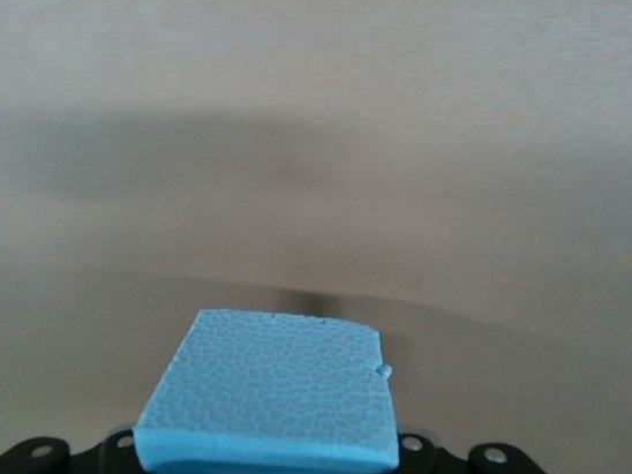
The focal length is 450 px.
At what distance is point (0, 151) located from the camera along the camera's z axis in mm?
171

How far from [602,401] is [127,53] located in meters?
0.217

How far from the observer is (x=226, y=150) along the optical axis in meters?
0.160

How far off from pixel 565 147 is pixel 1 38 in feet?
0.648

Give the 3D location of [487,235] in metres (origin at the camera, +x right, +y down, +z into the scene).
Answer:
(0.060, 0.000, 0.157)

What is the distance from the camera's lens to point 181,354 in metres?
0.117

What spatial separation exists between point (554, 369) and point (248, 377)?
12.3cm

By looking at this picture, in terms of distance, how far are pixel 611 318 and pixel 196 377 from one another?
5.72 inches

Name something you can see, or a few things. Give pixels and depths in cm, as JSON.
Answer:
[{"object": "light blue block", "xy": [271, 389], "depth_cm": 10.7}]

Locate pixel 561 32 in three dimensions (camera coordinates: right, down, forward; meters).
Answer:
(0.074, -0.062, 0.137)

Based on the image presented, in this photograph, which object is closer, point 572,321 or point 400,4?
point 400,4

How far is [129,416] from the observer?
20.1 cm

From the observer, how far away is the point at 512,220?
0.508 feet

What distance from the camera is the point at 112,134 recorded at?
0.536 feet

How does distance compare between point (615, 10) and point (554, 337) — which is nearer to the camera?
point (615, 10)

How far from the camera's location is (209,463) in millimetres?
93

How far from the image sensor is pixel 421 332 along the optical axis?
171 millimetres
